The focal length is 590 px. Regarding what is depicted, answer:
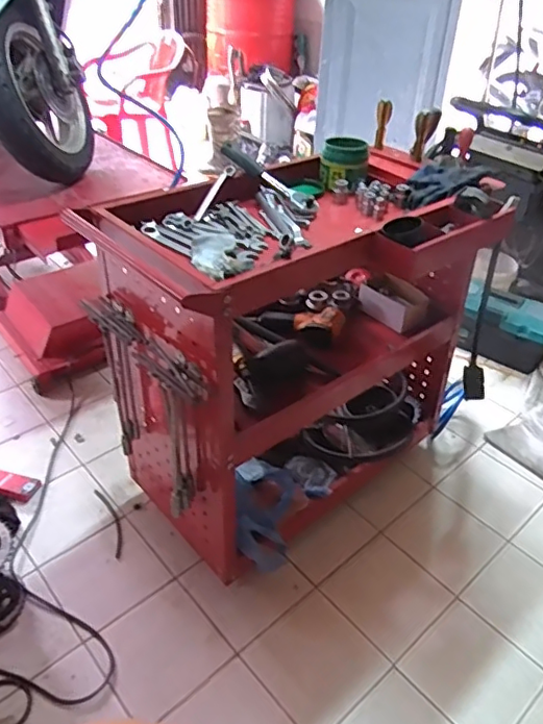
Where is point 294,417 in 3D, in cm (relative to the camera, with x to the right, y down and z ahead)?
(4.0, 9.3, 102.1)

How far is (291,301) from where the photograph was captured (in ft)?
4.266

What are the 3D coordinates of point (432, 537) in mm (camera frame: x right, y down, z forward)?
(349, 377, 1307)

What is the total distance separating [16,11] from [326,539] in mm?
1278

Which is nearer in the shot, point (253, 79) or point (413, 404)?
point (413, 404)

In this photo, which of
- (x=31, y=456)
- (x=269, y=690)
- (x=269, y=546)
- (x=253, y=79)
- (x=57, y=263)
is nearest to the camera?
(x=269, y=690)

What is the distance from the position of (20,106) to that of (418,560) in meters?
1.294

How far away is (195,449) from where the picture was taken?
1027 millimetres

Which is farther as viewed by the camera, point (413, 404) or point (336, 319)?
point (413, 404)

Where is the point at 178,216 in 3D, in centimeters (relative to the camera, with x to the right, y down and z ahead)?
(-16.2, -25.7, 102.2)

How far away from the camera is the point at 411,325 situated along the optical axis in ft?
4.277

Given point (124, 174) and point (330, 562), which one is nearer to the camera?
point (330, 562)

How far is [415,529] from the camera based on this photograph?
4.321 feet

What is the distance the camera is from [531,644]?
1123 mm

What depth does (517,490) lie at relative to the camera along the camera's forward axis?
55.37 inches

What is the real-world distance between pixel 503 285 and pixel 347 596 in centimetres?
109.0

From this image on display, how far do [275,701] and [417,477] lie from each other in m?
0.595

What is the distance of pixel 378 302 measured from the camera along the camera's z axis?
135.8cm

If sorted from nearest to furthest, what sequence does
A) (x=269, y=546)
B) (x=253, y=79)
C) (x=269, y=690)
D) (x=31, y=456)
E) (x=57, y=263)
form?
(x=269, y=690), (x=269, y=546), (x=31, y=456), (x=57, y=263), (x=253, y=79)

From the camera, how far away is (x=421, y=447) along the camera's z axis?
4.818ft

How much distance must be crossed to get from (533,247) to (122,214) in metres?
1.341

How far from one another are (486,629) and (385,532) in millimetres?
262

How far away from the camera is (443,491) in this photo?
1406 mm
